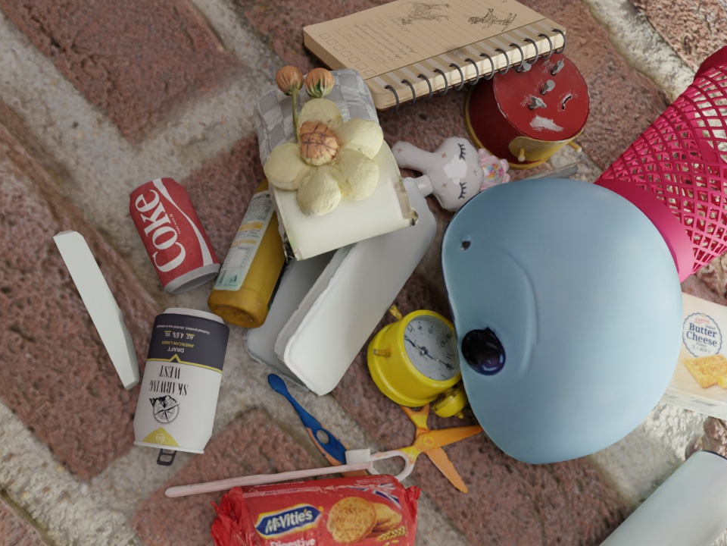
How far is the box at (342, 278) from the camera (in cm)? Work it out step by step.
Edges: (412, 179), (282, 375)
Actual span ≈ 22.4 cm
Span in the image = √((412 - 282)² + (375 - 179)²) = 235 px
Focal length ≈ 690 px
Depth = focal length × actual span / span in the image = 690 × 22.4 / 235 = 65.8 cm
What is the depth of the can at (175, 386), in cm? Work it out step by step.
Edges: (194, 309), (165, 465)
Actual span ≈ 13.3 cm
Span in the image = √((194 - 165)² + (465 - 309)²) = 159 px
Depth = focal length × actual span / span in the image = 690 × 13.3 / 159 = 57.7 cm
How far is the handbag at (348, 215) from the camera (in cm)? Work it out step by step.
Edges: (333, 71), (384, 234)
Actual span ≈ 14.2 cm
Span in the image = √((384 - 333)² + (234 - 71)²) = 171 px
Depth = focal length × actual span / span in the image = 690 × 14.2 / 171 = 57.3 cm
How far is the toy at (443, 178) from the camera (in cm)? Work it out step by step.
Edges: (404, 168), (504, 160)
Actual span ≈ 10.2 cm
Span in the image = √((504 - 404)² + (168 - 160)²) = 100 px
Depth = focal length × actual span / span in the image = 690 × 10.2 / 100 = 70.4 cm
